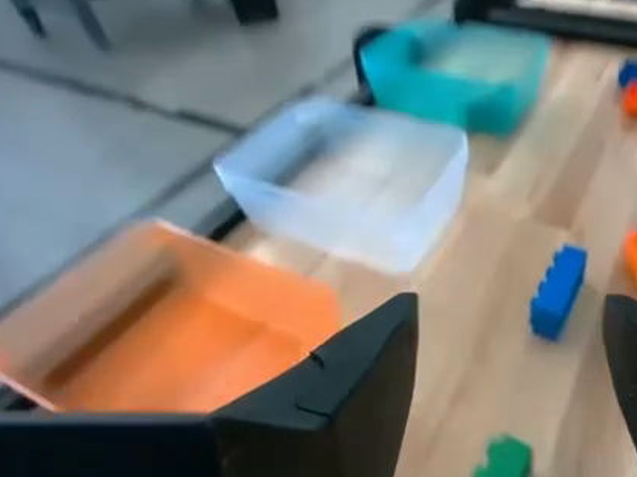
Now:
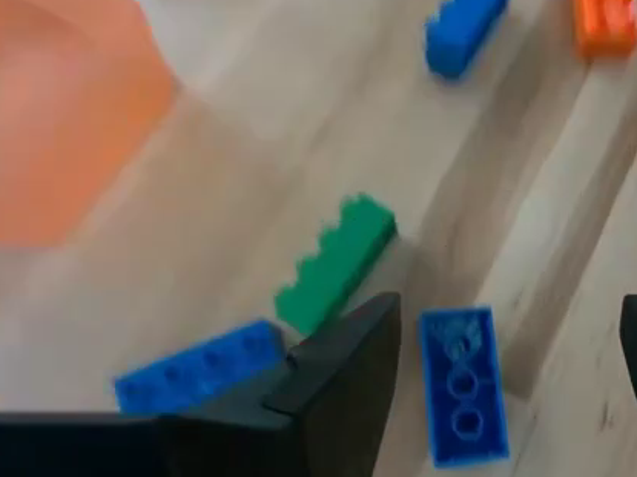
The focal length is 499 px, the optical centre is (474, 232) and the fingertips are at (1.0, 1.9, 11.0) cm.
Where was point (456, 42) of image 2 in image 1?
[553, 311]
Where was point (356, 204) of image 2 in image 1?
[501, 443]
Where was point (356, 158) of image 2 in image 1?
[489, 409]
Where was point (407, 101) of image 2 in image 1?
[519, 362]
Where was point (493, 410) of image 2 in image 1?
out of view
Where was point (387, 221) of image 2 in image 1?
[527, 457]
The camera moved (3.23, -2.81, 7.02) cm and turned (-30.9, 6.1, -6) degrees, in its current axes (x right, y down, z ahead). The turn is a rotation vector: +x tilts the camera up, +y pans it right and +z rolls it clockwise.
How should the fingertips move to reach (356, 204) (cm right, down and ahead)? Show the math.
Same point in image 1: (501, 443)
Lens distortion: small
Corrected for the turn = (501, 443) rotated by (30.9, -6.1, 6) degrees = (440, 161)
Disparity in x = 440 − 356 = 84 px
Pixels from centre = 440 − 474 = -34 px
Depth = (focal length × move right − pixels from centre × move ahead) / disparity = (499 × 3.23 − (-34) × 7.02) / 84 = (1611.77 − (-238.68)) / 84 = 1850.45 / 84 = 22.0 cm
Right of the camera = (x − centre x) × depth / focal length = (356 − 474) × 22.0 / 499 = -5.2 cm
Down from the camera = (y − centre y) × depth / focal length = (204 − 232) × 22.0 / 499 = -1.2 cm
From the fingertips = (right, down, depth) − fingertips = (-5.2, -1.2, 22.0) − (1.0, 1.9, 11.0) = (-6.2, -3.1, 11.0) cm
Between the fingers? no
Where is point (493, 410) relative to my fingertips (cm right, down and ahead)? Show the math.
Same point in image 1: out of view, so can't triangulate
Depth ≈ 21.8 cm
Right of the camera = (x − centre x) × depth / focal length = (493 − 474) × 21.8 / 499 = 0.8 cm
Down from the camera = (y − centre y) × depth / focal length = (410 − 232) × 21.8 / 499 = 7.8 cm
From the fingertips = (right, down, depth) − fingertips = (0.8, 7.8, 21.8) − (1.0, 1.9, 11.0) = (-0.2, 5.9, 10.8) cm
Between the fingers? no
